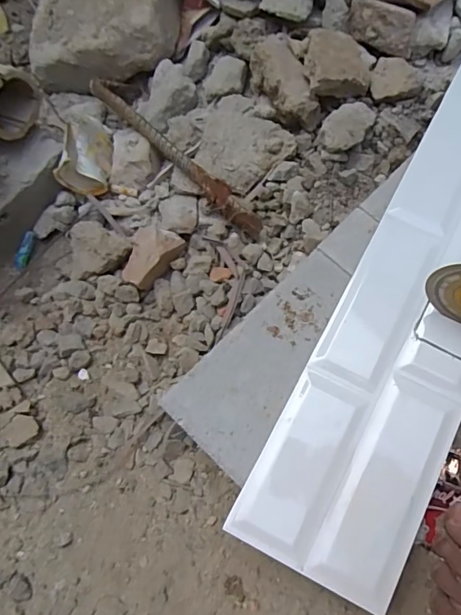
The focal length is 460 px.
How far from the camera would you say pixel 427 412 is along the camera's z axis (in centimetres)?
39.9

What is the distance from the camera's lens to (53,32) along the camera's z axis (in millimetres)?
671

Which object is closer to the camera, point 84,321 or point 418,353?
point 418,353

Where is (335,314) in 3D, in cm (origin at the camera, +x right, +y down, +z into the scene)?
(10.8, 0.9, 45.0)

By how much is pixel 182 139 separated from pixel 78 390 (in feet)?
1.117

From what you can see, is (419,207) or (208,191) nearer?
(419,207)

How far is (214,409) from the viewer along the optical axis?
0.433m

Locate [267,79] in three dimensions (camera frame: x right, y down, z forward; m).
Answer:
(0.051, -0.275, 0.582)

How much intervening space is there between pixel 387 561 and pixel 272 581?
12.4 centimetres

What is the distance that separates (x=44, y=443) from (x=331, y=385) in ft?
1.063

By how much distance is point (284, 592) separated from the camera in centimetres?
41.9

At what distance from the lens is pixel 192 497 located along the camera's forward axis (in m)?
0.469

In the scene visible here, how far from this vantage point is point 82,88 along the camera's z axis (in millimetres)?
697

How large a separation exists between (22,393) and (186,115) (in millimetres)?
402

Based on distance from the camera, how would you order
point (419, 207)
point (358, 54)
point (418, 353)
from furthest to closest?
point (358, 54) > point (419, 207) > point (418, 353)

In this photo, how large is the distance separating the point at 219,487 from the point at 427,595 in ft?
0.744

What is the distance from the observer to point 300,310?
462 mm

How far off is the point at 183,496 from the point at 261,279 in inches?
9.98

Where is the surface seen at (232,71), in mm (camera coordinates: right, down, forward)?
(9, -307, 633)

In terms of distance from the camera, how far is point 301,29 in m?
0.618

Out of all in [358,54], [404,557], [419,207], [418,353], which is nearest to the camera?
[404,557]

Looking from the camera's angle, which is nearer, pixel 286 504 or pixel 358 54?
pixel 286 504

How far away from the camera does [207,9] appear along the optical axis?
66.3cm
